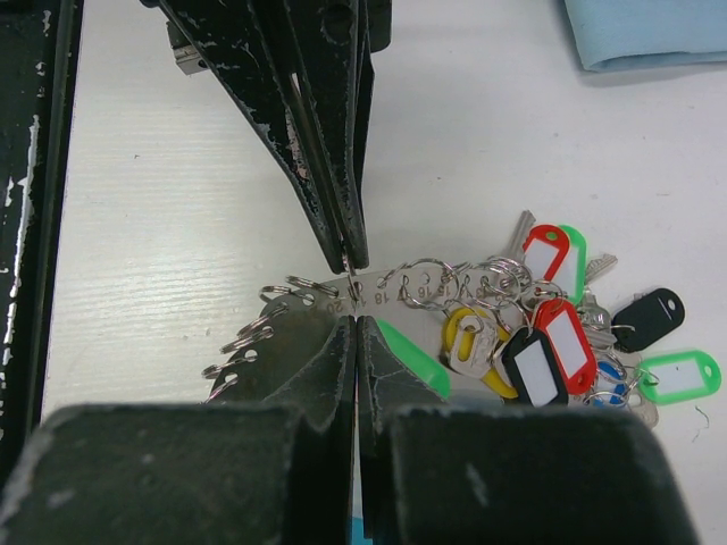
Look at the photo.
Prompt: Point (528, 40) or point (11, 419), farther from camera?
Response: point (528, 40)

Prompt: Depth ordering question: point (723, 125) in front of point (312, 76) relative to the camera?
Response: no

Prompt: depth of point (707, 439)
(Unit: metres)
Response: 0.214

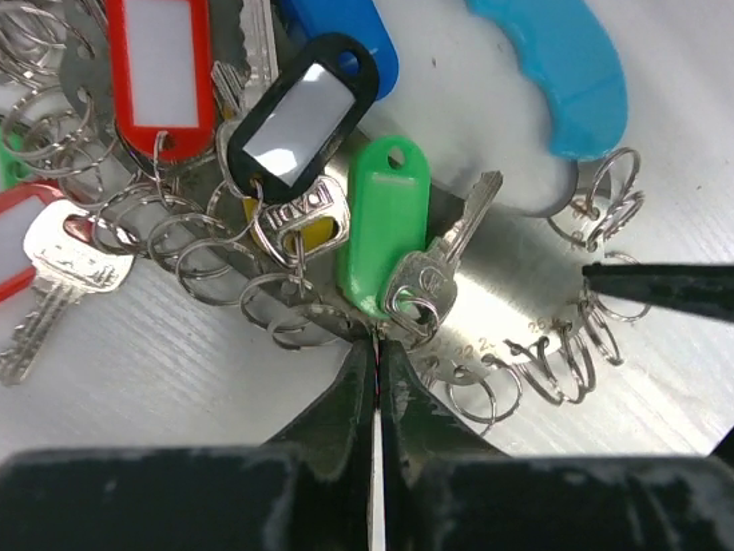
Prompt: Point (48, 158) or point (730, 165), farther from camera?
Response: point (730, 165)

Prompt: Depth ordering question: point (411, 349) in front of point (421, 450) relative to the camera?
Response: no

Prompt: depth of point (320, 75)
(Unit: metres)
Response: 0.131

